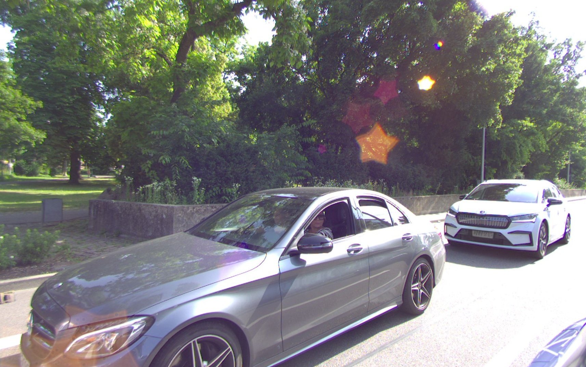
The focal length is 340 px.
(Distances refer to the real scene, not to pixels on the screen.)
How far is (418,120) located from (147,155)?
20543 millimetres

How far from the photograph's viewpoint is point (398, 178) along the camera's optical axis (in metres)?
15.6

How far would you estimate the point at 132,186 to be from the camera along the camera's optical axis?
902cm

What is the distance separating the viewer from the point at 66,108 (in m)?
29.4

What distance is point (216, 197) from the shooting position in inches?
358

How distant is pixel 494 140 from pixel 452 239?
719 inches

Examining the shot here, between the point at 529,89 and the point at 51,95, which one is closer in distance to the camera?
the point at 529,89

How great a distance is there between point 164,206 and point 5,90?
23488 millimetres

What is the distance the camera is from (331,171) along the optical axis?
1295cm

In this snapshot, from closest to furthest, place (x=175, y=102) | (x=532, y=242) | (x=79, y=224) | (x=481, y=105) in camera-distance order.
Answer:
(x=532, y=242), (x=79, y=224), (x=175, y=102), (x=481, y=105)

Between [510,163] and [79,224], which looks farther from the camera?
[510,163]

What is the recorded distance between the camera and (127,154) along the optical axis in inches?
361

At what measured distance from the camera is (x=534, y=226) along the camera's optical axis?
22.5 ft

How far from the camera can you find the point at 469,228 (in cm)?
733

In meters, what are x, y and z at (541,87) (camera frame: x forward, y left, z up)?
(26.34, -18.74, 6.95)

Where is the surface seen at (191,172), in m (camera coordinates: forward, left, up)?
(8.77, 2.65, 0.28)

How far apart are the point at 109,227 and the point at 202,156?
9.04 ft

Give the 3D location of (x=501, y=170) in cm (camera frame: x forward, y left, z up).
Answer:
(2370, -1413, 88)

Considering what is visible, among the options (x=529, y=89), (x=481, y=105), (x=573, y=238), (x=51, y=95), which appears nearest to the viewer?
(x=573, y=238)

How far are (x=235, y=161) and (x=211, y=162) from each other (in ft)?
2.38

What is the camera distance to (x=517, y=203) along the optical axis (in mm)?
7302

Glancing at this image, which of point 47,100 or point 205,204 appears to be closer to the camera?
point 205,204

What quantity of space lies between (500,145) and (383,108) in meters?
13.6
